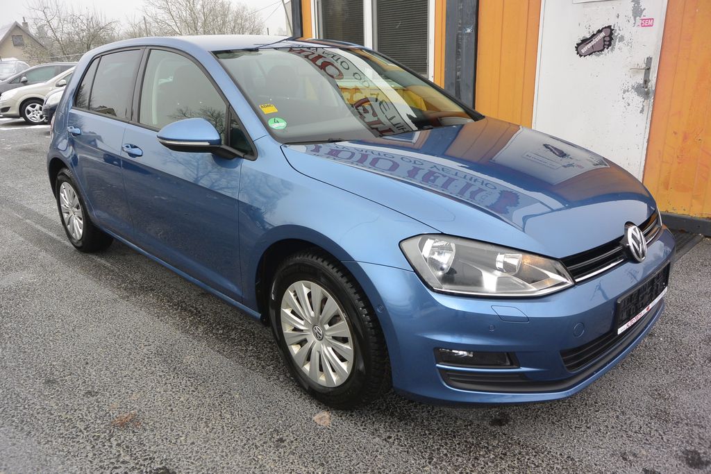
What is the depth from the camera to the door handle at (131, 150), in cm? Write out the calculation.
Edge pixels: (122, 145), (142, 155)
Physical span parallel to the image plane: about 11.0 cm
Span in the image = sqrt((142 - 122)^2 + (155 - 145)^2) = 22 px
Focal length: about 530 px
Depth = focal length * physical span / span in the image = 530 * 11.0 / 22 = 265.0 cm
